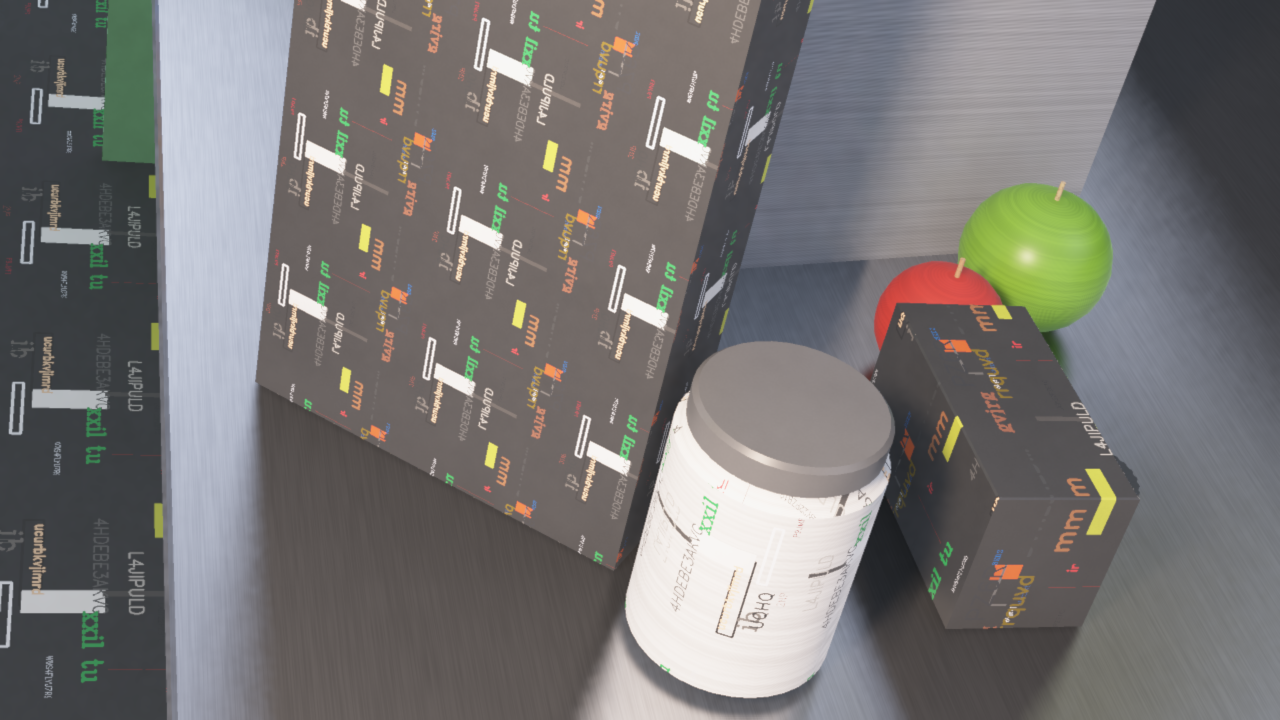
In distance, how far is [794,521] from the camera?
2.378ft

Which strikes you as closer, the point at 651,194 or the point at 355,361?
the point at 651,194

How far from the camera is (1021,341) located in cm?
89.2

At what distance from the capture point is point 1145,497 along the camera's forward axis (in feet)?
3.098

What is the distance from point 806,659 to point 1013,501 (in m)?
0.106

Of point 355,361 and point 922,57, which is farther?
point 922,57

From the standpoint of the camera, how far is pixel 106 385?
85.78 inches

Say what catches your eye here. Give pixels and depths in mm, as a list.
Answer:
- box [997, 468]: 814 mm

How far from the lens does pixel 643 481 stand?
2.659 ft

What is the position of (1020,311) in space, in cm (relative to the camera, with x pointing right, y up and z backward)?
(17.4, 2.2, -91.1)

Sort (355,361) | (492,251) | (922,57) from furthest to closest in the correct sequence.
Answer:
(922,57) → (355,361) → (492,251)

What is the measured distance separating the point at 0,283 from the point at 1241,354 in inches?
63.55

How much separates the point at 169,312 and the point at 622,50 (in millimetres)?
303

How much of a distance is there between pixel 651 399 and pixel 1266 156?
2.056 feet

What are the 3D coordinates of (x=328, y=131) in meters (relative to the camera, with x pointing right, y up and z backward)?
(-0.124, 0.091, -0.793)

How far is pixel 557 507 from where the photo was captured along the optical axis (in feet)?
2.720

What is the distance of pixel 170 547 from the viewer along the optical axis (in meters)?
0.794

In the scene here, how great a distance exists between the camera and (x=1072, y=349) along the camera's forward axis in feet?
3.387
